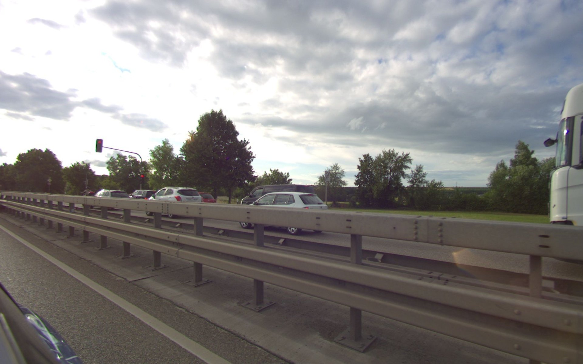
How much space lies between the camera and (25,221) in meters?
13.1

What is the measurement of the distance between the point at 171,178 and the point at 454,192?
2446 inches

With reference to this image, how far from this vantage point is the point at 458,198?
68.3 meters

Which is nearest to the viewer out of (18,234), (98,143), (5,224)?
(18,234)

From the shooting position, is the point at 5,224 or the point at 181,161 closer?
the point at 5,224

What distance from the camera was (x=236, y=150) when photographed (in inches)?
1579

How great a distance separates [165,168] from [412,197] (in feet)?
192

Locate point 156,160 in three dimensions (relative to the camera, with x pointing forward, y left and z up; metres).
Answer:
(39.05, 16.82, 2.59)

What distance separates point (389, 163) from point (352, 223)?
203ft

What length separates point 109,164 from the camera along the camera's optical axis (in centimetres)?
7949

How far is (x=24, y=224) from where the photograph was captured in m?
12.1

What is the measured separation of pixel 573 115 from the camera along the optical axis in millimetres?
5942

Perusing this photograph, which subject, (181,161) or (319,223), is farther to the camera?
(181,161)

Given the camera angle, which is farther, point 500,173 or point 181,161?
point 500,173

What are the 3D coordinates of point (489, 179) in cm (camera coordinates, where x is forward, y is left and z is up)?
(6437, -4300, 40)

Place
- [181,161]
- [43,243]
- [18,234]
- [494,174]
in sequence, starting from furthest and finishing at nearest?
[494,174] → [181,161] → [18,234] → [43,243]

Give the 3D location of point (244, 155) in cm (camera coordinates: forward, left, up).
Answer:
(3790, 534, 306)

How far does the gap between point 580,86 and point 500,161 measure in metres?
73.8

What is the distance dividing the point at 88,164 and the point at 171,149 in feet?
100

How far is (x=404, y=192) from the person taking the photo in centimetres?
7246

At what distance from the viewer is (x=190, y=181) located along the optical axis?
33.8 metres

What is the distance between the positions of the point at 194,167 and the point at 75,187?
41495 millimetres

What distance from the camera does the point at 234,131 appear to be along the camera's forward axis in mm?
40843
